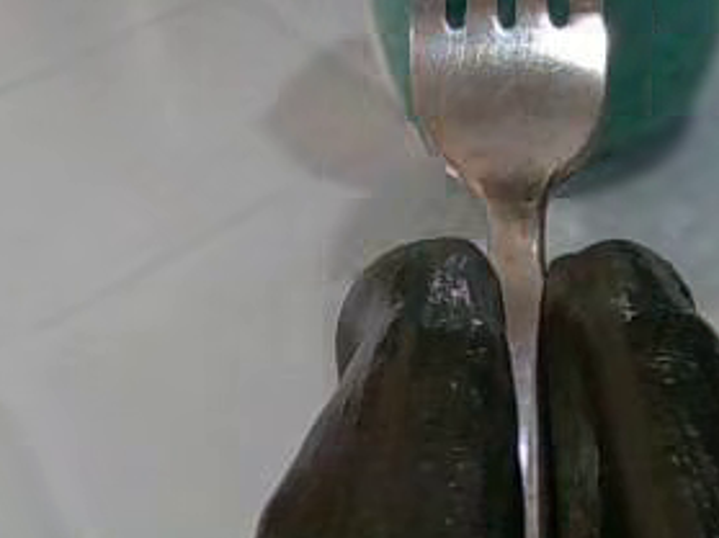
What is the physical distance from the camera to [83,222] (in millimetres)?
235

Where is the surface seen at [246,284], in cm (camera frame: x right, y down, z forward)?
(-2.2, 0.3, 21.0)

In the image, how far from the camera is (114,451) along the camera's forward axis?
0.593ft

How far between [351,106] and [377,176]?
0.033m

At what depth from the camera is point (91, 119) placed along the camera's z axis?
27.1 centimetres

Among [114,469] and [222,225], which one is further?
[222,225]

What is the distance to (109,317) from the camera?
0.208 metres

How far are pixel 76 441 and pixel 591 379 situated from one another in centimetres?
12.8

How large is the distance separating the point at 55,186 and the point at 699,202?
145 mm

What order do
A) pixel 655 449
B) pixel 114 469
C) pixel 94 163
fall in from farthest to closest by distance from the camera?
1. pixel 94 163
2. pixel 114 469
3. pixel 655 449

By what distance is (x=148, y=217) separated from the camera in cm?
23.2

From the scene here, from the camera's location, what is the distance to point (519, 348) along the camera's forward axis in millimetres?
107

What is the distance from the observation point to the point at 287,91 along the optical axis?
0.270m

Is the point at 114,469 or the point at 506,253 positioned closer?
the point at 506,253

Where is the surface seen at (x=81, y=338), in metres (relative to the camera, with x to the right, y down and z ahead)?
(-0.053, 0.013, 0.204)

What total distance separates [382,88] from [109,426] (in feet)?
0.387

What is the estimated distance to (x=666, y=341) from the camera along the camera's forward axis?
0.247 feet

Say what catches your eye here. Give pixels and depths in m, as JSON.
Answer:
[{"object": "fork", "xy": [511, 93], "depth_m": 0.118}]
